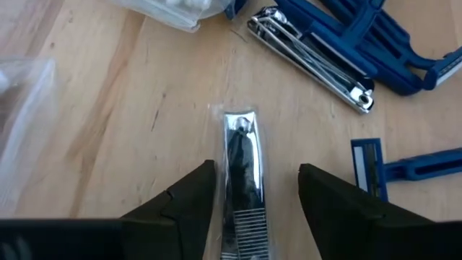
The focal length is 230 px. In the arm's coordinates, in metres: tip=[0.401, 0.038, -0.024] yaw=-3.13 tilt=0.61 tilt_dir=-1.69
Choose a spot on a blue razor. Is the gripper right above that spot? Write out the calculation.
Blue razor: pixel (427, 166)
Spot straight below the gripper: (254, 170)
Error right in the picture: about 0.072 m
Error up in the picture: about 0.001 m
Picture right, in the arm's axes = (cos(yaw), sin(yaw)) = (cos(-3.13), sin(-3.13)) = (-1.000, -0.012)
Picture up, in the arm's axes = (-sin(yaw), cos(yaw)) = (0.012, -1.000)
Move = error right * picture right + error up * picture up = 0.072 * (-1.000, -0.012) + 0.001 * (0.012, -1.000) = (-0.072, -0.002) m
Goal = tip + move = (0.401, 0.038) + (-0.072, -0.002) = (0.329, 0.036) m
Distance to move = sqrt((-0.072)^2 + (-0.002)^2) = 0.072 m
Lined up (within 0.02 m)? 0.072 >= 0.02, so no
